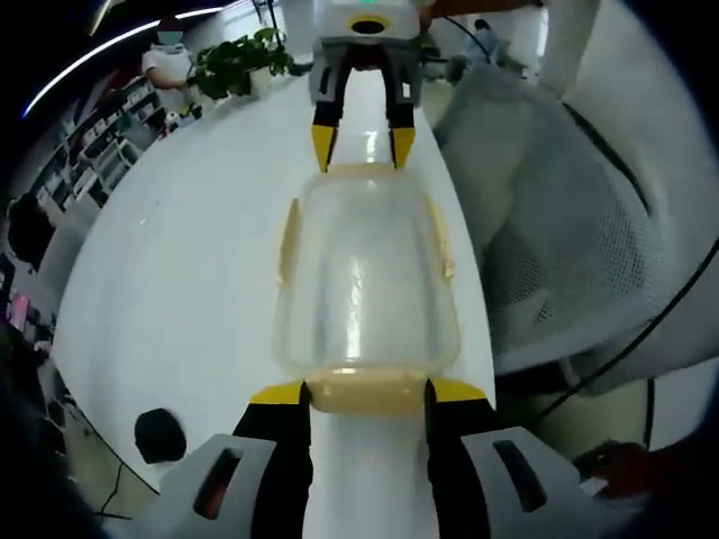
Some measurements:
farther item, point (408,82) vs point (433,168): Point (433,168).
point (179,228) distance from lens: 30.9 centimeters.
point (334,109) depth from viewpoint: 17.2 centimeters.
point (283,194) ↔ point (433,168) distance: 22.4 centimeters.
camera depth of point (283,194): 31.5 centimeters.
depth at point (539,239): 18.7 centimeters.
